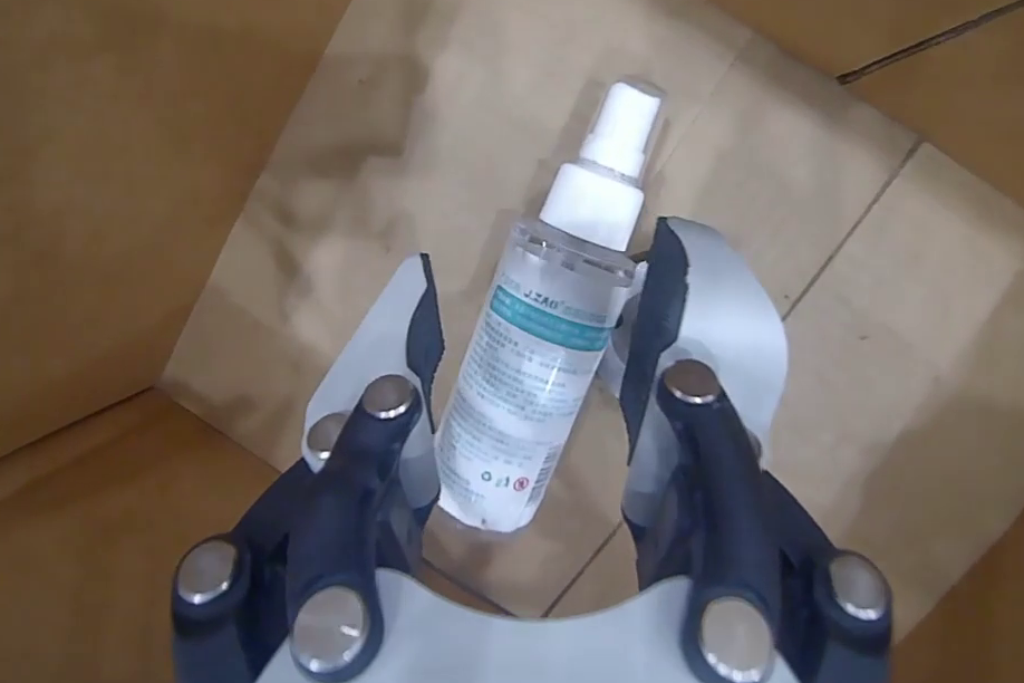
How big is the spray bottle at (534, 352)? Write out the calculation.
Real span ≈ 13.2 cm
Opposite edges: (468, 525), (638, 86)
Span in pixels = sqrt((638 - 468)^2 + (525 - 86)^2) = 471 px
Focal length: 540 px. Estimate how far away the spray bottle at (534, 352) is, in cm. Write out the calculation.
Distance = focal length * real span / span in pixels = 540 * 13.2 / 471 = 15.1 cm
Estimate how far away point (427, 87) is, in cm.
17.3
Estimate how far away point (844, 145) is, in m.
0.160
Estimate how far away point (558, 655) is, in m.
0.057
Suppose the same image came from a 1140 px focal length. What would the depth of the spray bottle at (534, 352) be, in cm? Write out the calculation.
Distance = focal length * real span / span in pixels = 1140 * 13.2 / 471 = 31.9 cm
